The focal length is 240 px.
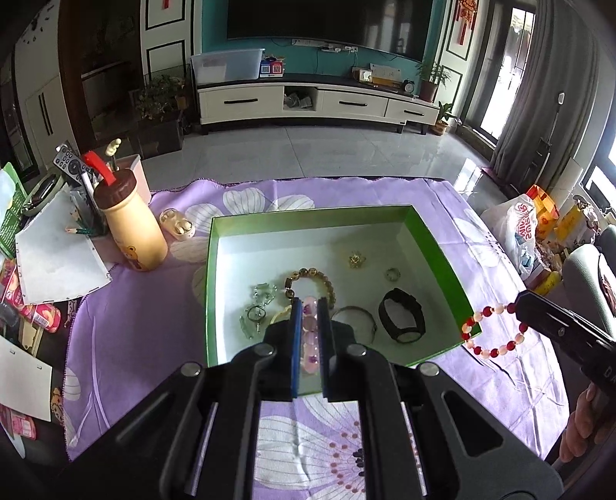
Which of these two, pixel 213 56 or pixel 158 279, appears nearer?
pixel 158 279

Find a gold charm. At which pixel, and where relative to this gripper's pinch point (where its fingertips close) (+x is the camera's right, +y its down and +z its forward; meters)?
(356, 260), offset (0.068, -0.012, 0.195)

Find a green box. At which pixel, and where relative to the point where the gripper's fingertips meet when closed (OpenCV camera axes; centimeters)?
(437, 268), offset (16.8, -0.3, 14.1)

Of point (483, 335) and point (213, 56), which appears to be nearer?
point (483, 335)

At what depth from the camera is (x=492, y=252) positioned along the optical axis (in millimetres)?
378

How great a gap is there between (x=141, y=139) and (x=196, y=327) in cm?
157.0

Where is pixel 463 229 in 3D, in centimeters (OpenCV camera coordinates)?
(31.9, -2.9, 41.1)

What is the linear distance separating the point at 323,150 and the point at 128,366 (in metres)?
1.497

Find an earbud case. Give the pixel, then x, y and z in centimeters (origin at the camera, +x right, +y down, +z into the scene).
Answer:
(179, 225), at (-20.1, -2.8, 33.0)

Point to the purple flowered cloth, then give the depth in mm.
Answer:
(154, 315), 246 mm

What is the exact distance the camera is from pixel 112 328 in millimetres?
219

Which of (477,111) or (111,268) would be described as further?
(477,111)

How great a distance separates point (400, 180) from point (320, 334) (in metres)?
0.490

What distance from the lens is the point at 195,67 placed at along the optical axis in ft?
3.565

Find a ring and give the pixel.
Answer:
(393,274)

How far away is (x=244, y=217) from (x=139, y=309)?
0.191 m

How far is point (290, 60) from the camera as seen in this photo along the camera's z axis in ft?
4.759

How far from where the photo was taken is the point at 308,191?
1.419ft

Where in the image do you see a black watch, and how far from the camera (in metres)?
(402, 319), 0.276 metres

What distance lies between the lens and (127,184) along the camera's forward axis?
8.14 inches

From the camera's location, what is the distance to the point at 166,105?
1280 mm

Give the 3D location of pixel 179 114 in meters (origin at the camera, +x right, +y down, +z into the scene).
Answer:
(-0.873, -0.881, 1.255)

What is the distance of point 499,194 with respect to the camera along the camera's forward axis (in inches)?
58.50
